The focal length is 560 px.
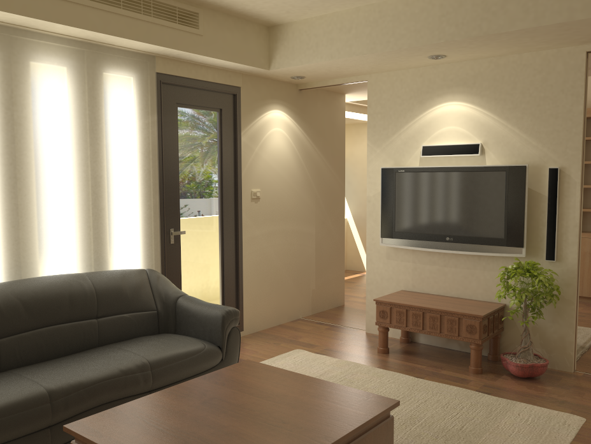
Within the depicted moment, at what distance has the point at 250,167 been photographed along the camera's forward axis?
567 centimetres

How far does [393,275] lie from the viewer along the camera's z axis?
5.56 metres

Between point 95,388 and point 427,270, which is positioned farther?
point 427,270

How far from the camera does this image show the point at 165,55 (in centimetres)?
472

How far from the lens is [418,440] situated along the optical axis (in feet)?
11.1

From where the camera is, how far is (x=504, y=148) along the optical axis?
4.81m

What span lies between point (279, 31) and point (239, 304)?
2644 millimetres

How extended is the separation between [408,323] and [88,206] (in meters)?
2.81

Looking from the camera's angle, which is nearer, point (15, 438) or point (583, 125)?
point (15, 438)

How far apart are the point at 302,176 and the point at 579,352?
325 centimetres

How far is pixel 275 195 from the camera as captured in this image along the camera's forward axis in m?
5.98

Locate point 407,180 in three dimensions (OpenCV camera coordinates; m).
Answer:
(1.04, -0.39, 5.28)

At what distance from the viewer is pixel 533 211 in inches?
185

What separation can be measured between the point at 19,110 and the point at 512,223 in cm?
385

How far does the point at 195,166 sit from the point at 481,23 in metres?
2.67

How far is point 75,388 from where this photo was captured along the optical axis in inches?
124

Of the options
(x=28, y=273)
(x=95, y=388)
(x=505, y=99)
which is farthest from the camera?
(x=505, y=99)

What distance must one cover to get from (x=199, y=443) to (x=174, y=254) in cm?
280

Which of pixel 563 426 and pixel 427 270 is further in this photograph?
pixel 427 270

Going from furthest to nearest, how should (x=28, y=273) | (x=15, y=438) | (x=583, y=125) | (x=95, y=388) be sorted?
1. (x=583, y=125)
2. (x=28, y=273)
3. (x=95, y=388)
4. (x=15, y=438)

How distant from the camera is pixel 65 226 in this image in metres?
4.15

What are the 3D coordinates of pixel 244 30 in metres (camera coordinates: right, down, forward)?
(-0.45, -1.72, 5.10)

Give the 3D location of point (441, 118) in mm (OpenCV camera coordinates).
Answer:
(1325, -936, 5152)
